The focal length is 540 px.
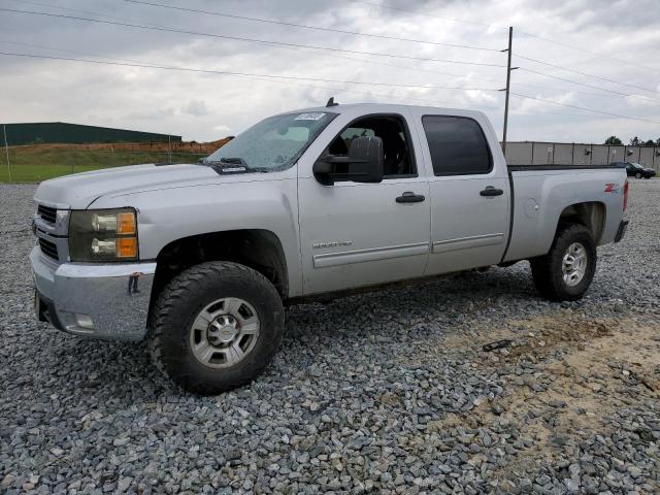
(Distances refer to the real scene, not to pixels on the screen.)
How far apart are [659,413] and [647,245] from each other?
7231 millimetres

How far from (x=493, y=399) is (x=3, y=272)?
6419 millimetres

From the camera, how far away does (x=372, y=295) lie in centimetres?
590

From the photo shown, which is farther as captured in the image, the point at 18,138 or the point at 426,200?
the point at 18,138

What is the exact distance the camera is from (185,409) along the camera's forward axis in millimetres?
3309

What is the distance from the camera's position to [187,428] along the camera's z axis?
3100 mm

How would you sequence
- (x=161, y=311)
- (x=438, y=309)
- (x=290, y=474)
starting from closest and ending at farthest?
(x=290, y=474) < (x=161, y=311) < (x=438, y=309)

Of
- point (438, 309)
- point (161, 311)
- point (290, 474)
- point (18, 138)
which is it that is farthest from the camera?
point (18, 138)

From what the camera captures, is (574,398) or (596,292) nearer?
(574,398)

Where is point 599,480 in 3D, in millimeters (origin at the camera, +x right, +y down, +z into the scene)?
(1327, 1145, 2639)

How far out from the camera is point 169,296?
3.24 metres

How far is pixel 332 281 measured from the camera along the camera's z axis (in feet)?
13.0

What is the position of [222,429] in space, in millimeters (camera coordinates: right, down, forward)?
(-623, 1052, 3100)

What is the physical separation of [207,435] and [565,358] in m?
2.76

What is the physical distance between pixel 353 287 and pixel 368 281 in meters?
0.14

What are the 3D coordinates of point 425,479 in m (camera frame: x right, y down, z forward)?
(0.47, 1.14, 2.64)

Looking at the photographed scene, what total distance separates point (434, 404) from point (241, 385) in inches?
49.5

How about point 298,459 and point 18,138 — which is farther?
point 18,138

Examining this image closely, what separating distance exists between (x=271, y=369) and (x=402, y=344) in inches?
45.1

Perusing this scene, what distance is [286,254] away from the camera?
3.68 meters

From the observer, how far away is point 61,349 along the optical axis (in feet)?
14.0

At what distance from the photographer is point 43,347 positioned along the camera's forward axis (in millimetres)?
4320

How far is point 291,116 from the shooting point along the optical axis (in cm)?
454
